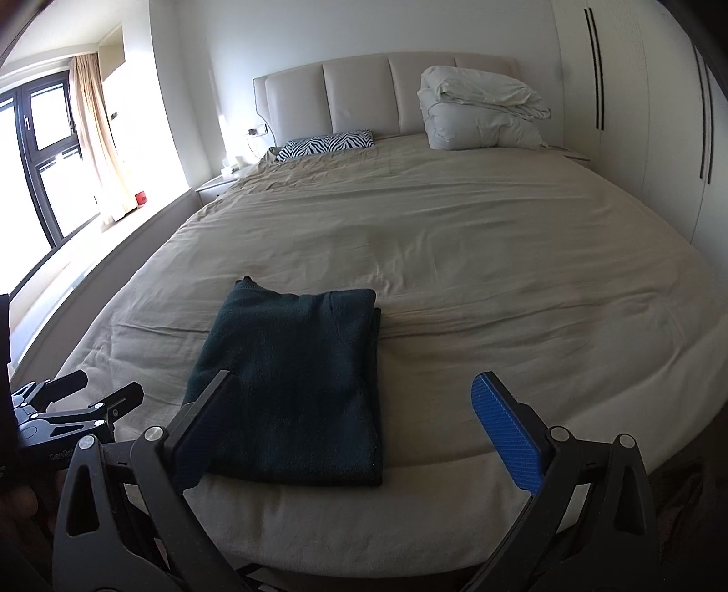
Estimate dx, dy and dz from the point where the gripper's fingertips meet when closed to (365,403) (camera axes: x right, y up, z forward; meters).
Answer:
(0.008, -0.068, 0.133)

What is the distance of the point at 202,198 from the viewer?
1.806 meters

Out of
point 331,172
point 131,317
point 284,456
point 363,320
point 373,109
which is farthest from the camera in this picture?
point 373,109

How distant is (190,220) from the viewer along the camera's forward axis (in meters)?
0.918

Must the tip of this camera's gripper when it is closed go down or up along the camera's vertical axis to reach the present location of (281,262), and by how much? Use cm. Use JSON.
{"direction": "up", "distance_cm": 10.4}

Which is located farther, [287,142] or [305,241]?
[287,142]

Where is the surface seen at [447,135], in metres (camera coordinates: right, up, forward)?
(0.440, 0.772, 1.147)

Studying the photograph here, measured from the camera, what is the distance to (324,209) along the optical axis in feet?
2.430

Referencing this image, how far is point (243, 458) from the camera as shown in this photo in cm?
23.9

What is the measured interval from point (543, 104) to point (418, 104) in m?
0.841

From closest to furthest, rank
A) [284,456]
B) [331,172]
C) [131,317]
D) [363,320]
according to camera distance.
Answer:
[284,456]
[363,320]
[131,317]
[331,172]

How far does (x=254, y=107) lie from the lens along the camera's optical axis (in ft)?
5.581

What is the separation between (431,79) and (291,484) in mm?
1625

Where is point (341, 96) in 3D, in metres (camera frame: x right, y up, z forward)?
(-0.097, 1.318, 1.528)

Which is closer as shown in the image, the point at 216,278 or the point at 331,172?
the point at 216,278

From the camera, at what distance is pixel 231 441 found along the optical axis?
25.4 centimetres

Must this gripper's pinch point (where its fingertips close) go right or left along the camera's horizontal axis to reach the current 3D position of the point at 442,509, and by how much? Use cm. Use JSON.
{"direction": "right", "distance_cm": 7.5}

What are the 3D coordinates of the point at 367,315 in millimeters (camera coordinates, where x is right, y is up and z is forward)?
(14, -23, 337)

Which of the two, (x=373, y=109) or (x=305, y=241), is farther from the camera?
(x=373, y=109)

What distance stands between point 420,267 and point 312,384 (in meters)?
0.280

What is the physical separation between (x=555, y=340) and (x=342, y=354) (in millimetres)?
277

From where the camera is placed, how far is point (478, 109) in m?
1.034

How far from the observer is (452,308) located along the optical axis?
380 mm

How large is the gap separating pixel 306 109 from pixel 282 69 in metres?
0.440

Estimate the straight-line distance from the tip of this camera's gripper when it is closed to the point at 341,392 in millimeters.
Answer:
152

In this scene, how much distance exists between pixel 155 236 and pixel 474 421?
6.252 feet

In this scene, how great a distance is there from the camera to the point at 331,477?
0.713 ft
